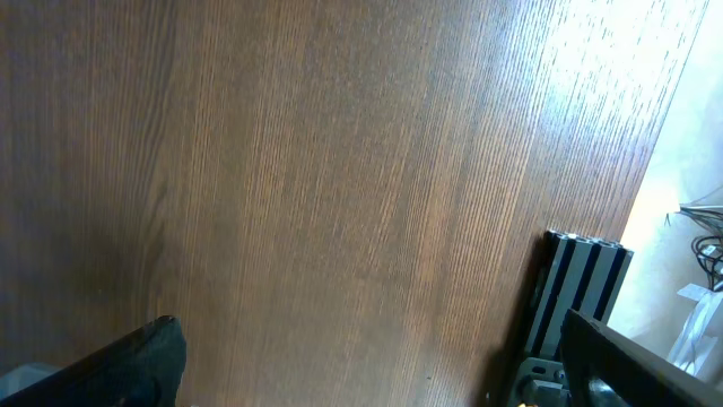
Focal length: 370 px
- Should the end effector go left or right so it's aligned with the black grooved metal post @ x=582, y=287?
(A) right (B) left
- A
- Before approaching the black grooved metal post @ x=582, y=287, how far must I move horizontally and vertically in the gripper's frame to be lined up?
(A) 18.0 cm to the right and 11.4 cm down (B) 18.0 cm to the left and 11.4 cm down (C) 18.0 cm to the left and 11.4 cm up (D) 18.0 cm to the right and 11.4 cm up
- A
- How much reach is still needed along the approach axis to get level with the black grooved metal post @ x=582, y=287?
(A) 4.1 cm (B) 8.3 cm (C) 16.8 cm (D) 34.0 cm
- C
